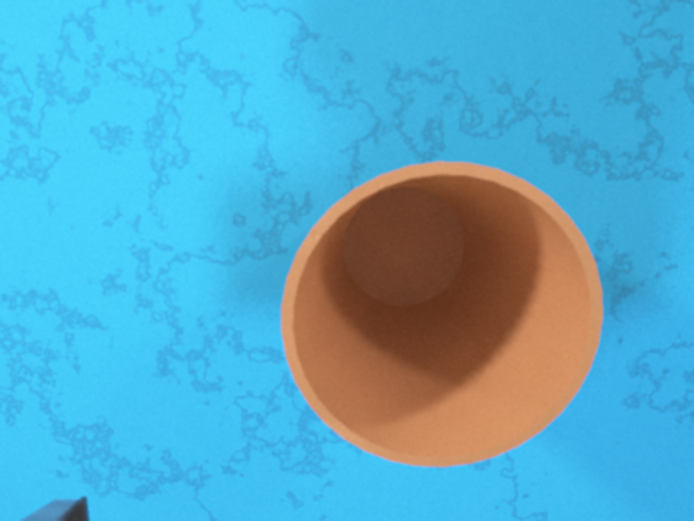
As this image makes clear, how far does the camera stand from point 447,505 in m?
0.267

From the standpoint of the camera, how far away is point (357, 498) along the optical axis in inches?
10.48

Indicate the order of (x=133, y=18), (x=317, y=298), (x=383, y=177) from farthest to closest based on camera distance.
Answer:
(x=133, y=18) → (x=317, y=298) → (x=383, y=177)

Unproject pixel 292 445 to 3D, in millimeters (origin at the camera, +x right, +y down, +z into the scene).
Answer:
(-25, 86, 260)

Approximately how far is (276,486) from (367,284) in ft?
0.357

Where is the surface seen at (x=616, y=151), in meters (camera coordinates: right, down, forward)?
(0.110, -0.044, 0.230)

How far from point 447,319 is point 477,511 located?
11.1cm

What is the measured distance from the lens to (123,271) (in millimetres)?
241

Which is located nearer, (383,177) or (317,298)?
(383,177)

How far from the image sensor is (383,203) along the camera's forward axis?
231 mm

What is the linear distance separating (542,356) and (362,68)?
5.14 inches

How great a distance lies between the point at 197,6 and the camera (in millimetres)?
218

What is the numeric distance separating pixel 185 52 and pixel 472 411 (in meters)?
0.171

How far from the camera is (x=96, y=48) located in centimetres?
22.1

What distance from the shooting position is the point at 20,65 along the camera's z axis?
222 mm

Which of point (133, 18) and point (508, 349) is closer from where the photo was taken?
point (508, 349)

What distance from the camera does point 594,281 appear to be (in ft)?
0.457
